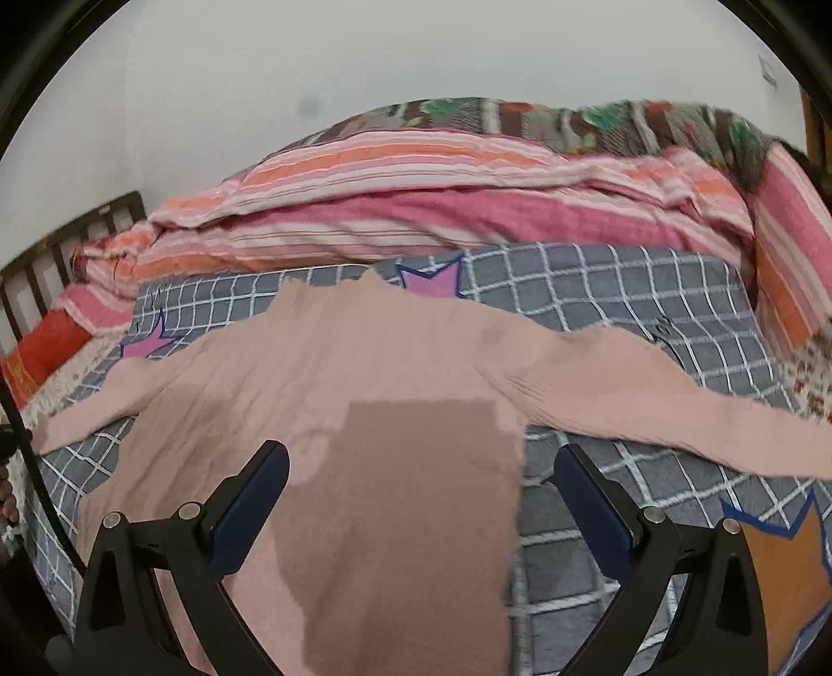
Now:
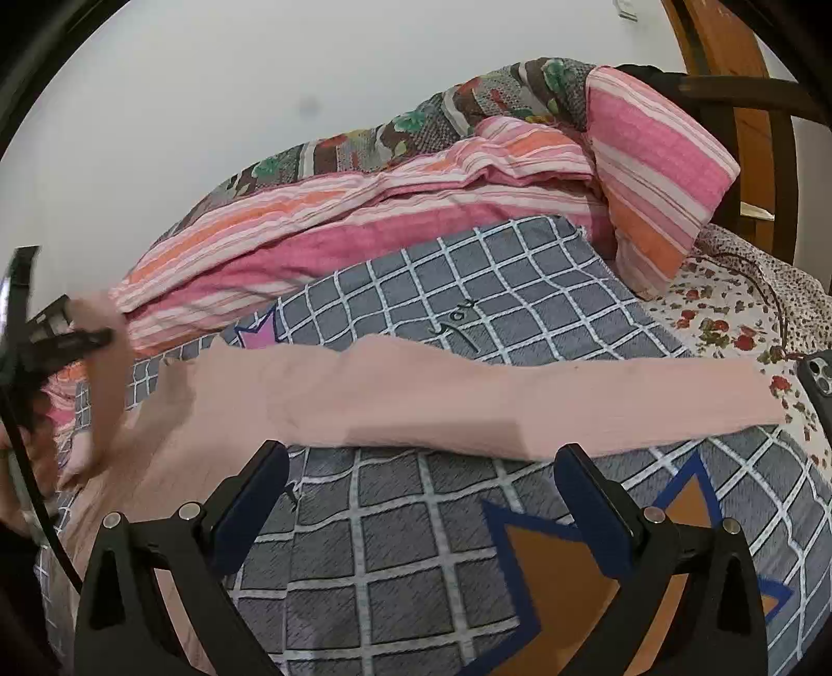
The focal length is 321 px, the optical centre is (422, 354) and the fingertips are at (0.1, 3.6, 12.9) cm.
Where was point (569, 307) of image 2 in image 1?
[737, 350]
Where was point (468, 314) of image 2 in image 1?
[671, 331]
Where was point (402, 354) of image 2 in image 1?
[649, 357]
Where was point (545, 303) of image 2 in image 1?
[723, 341]
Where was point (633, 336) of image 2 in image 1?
[775, 389]
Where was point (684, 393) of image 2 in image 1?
[805, 444]
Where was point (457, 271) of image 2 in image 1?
[654, 284]
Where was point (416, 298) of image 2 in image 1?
[619, 299]
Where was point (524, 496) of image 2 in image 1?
[740, 498]
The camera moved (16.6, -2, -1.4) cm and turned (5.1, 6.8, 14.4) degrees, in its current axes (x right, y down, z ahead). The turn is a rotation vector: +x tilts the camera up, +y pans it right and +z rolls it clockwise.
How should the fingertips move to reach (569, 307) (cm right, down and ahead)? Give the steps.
In image 1: (737, 350)
Lens distortion: too large to triangulate
Estimated depth ≈ 27.3 cm
Right of the camera ≈ 13.6 cm
Down from the camera ≈ -4.4 cm
Offset = (right, down, depth) - fingertips = (13.6, -4.4, 27.3) - (0.1, 3.6, 12.9) = (13.5, -8.0, 14.4) cm
Between the fingers? no
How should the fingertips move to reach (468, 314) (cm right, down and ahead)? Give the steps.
In image 1: (671, 331)
Lens distortion: too large to triangulate
Estimated depth ≈ 30.1 cm
Right of the camera = (x - centre x) * depth / focal length = (468 - 422) * 30.1 / 321 = 4.3 cm
Down from the camera = (y - centre y) * depth / focal length = (314 - 354) * 30.1 / 321 = -3.8 cm
Offset = (right, down, depth) - fingertips = (4.3, -3.8, 30.1) - (0.1, 3.6, 12.9) = (4.2, -7.4, 17.2) cm
Between the fingers? no
